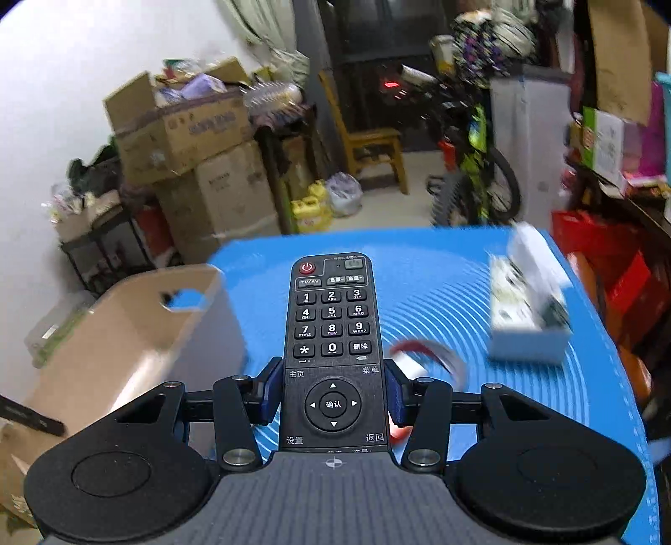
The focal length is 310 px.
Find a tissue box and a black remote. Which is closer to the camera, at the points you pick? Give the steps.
Tissue box: pixel (518, 337), depth ≈ 27.6 cm
Black remote: pixel (334, 403), depth ≈ 10.5 cm
Compare the depths: 10.5 < 27.6
Answer: black remote
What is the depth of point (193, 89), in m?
0.867
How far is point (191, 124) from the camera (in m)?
0.837
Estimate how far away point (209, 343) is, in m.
0.290
